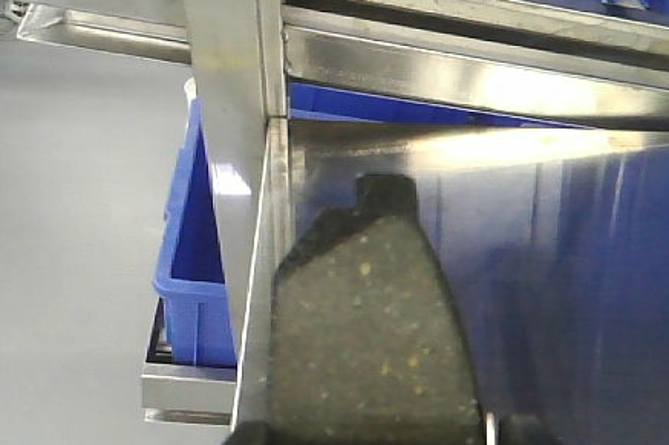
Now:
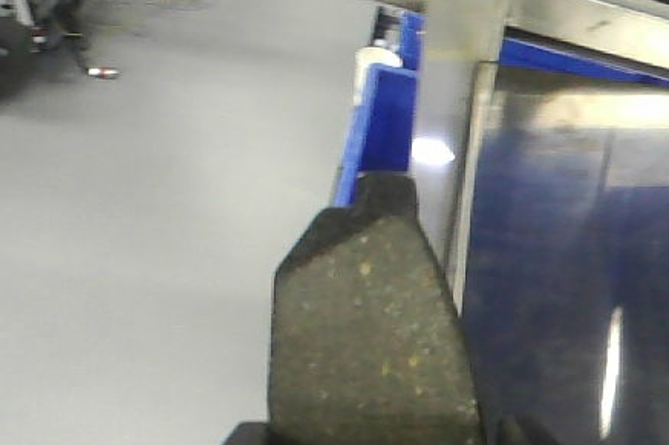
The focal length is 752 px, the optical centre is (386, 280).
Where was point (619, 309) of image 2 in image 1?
hidden
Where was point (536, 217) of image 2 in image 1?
hidden
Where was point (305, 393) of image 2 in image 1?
moved
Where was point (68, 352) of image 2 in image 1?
out of view
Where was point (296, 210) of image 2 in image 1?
[153, 251]
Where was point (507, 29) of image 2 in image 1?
[290, 79]
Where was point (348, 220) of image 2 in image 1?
moved
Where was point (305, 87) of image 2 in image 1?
[153, 114]
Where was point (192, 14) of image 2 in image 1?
[20, 45]
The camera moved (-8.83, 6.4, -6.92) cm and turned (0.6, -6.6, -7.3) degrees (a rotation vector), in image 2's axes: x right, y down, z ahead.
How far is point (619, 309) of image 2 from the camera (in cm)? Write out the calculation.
Same point in image 1: hidden, so can't triangulate
Depth by eye ≈ 46.8 cm
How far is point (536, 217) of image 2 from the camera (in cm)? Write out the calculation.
Same point in image 1: hidden, so can't triangulate
Depth by eye ≈ 52.2 cm
